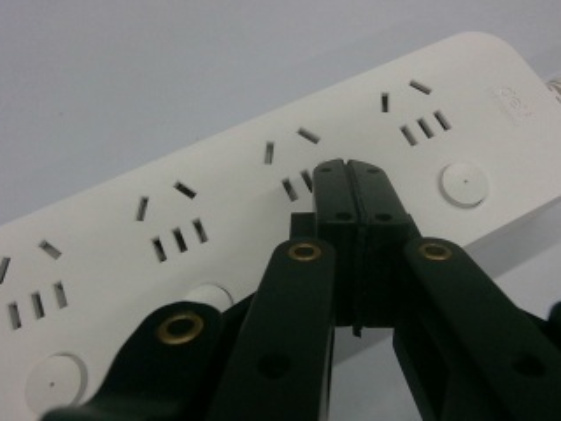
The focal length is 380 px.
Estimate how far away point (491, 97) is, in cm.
12.6
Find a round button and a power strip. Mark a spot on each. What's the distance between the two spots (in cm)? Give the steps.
Round button: at (465, 186), depth ~ 11.3 cm
Power strip: at (451, 118), depth ~ 12.3 cm
Offset in the image plane ~ 2.3 cm
Depth offset = 12.3 - 11.3 = 1.0 cm
Straight-line distance = sqrt(offset in the image plane**2 + depth offset**2) = sqrt(2.3**2 + 1.0**2) = 2.5 cm
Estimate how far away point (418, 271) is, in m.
0.072
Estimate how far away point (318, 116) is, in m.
0.123
